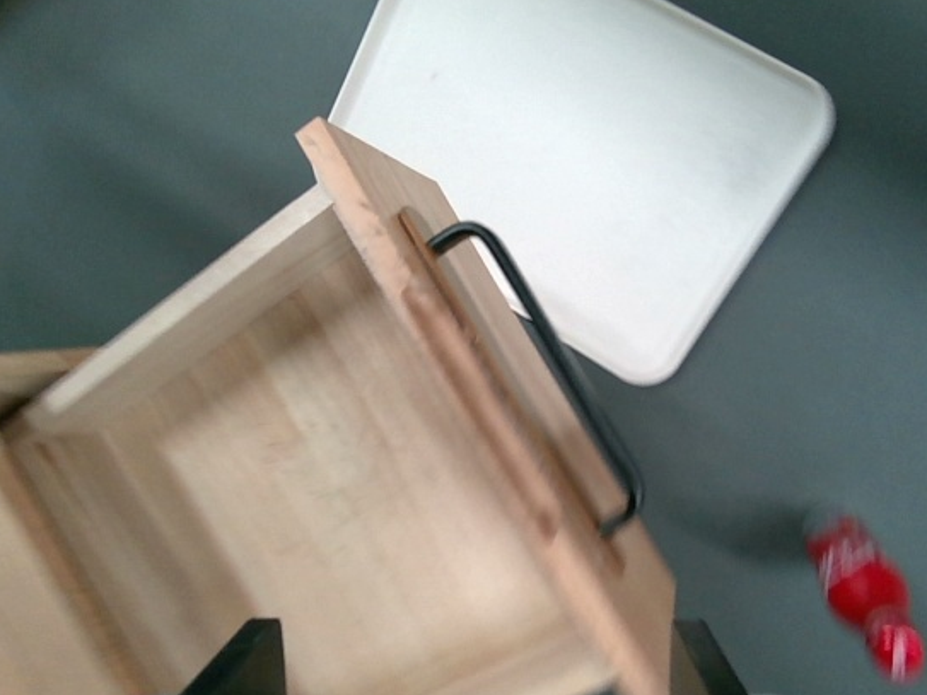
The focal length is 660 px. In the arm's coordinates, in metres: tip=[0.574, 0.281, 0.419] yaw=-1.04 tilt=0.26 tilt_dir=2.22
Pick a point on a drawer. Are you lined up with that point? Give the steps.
Drawer: at (333, 492)
Where the gripper would land: (544, 519)
Offset right in the image ≈ -0.151 m
Offset up in the image ≈ -0.033 m, after correcting for the viewing angle (in raw pixels, the point is above the landing spot)
Image right, in the arm's axes = (cos(yaw), sin(yaw)) = (cos(-1.04), sin(-1.04)) = (0.506, -0.862)
Image up, in the arm's axes = (-sin(yaw), cos(yaw)) = (0.862, 0.506)
Move = offset right × image right + offset up × image up = -0.151 × (0.506, -0.862) + (-0.033) × (0.862, 0.506) = (-0.105, 0.113) m
New position = tip + move = (0.574, 0.281) + (-0.105, 0.113) = (0.469, 0.394) m
Length of the move = √((-0.105)² + 0.113²) = 0.154 m
Lined up (within 0.02 m)? 0.154 ≥ 0.02, so no
